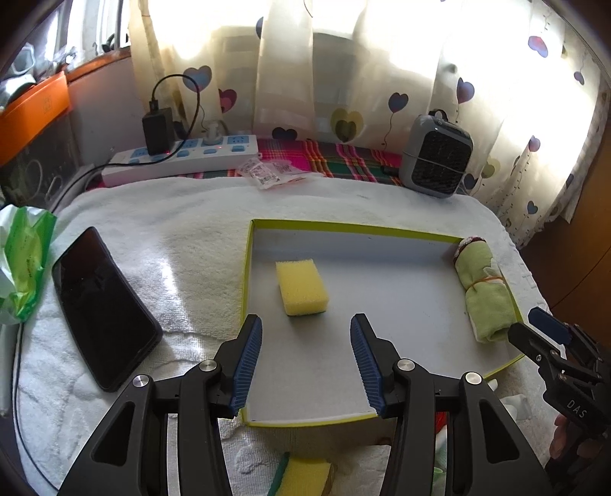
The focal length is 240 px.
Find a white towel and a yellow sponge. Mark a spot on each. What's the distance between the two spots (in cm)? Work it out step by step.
White towel: at (175, 235), depth ≈ 20.0 cm
Yellow sponge: at (302, 288), depth ≈ 15.5 cm
Gap in the image plane ≈ 12.9 cm
Depth gap = 20.0 - 15.5 = 4.5 cm
Straight-line distance = sqrt(gap in the image plane^2 + depth gap^2) = sqrt(12.9^2 + 4.5^2) = 13.7 cm
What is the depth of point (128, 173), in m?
0.250
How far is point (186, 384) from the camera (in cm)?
6.4
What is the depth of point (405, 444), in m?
0.042
